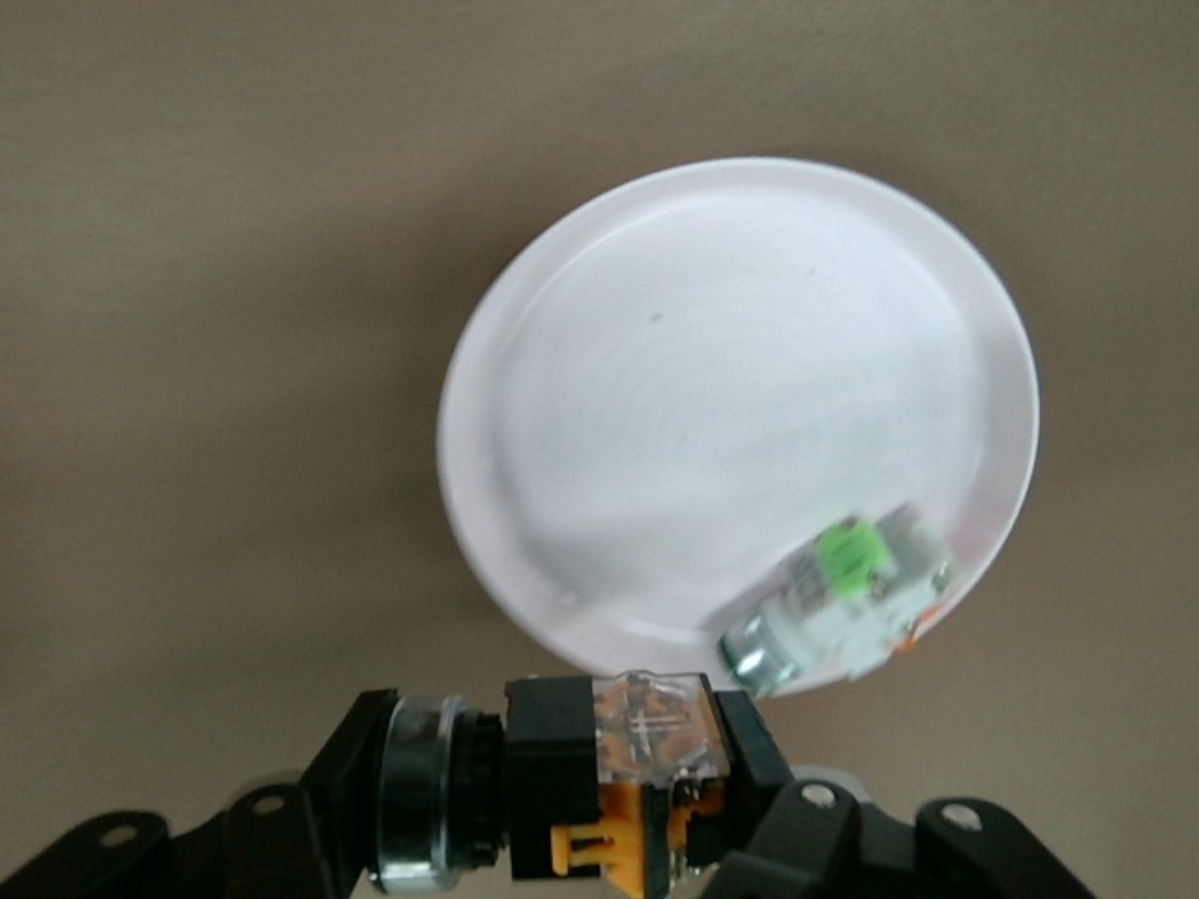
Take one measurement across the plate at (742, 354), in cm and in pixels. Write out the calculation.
Actual size ≈ 18.3 cm
Edge pixels: (445, 497), (1025, 337)
Size in the image = sqrt((1025 - 445)^2 + (497 - 337)^2) = 602 px
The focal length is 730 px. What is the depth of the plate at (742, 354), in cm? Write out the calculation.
Depth = focal length * actual size / size in the image = 730 * 18.3 / 602 = 22.2 cm
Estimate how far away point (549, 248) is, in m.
0.209
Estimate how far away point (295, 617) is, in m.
0.288
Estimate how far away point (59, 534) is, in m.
0.278
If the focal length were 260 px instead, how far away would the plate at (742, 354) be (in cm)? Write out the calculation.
Depth = focal length * actual size / size in the image = 260 * 18.3 / 602 = 7.9 cm
